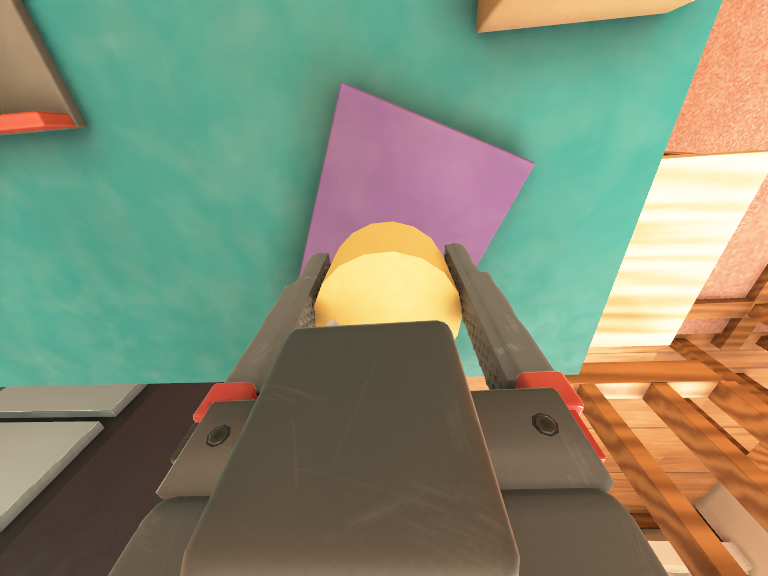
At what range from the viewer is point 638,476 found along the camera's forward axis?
0.432 metres

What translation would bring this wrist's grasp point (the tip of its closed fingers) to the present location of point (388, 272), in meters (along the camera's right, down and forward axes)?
(0.000, 0.010, -0.054)

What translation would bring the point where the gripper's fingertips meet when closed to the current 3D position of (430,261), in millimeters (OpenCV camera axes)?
(18, 5, -51)

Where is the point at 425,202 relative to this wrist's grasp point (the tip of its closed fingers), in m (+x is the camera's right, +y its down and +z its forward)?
(0.033, -0.056, 0.064)

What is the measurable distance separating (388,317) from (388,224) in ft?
0.176

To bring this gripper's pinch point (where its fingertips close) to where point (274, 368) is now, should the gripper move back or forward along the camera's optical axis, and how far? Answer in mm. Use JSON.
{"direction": "back", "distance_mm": 124}

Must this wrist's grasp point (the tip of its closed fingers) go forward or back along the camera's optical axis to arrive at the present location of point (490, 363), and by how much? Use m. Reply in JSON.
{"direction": "back", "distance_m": 0.080}

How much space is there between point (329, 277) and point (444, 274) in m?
0.050

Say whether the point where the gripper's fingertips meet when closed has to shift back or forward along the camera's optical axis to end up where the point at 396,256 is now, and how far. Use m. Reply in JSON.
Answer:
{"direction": "back", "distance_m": 0.055}

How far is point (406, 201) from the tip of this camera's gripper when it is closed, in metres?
0.088

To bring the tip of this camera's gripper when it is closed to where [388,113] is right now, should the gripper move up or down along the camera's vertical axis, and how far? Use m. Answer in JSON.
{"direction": "up", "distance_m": 0.113}

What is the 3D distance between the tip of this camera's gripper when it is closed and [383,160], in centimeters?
9.8

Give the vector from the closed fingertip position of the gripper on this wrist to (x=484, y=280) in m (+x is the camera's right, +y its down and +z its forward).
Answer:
(0.043, 0.013, -0.046)

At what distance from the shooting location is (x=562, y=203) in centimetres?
25.2

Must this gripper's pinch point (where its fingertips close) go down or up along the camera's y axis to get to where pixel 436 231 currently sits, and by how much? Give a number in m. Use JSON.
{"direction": "up", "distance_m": 0.034}

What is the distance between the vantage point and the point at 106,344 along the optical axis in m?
0.361

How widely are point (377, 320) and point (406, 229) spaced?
52mm

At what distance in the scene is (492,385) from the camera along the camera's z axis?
8.8 centimetres

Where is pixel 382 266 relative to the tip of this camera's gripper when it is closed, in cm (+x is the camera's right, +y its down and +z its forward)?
(-0.3, 0.8, -5.4)

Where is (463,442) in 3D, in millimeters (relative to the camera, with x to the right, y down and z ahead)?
(9, 18, 31)
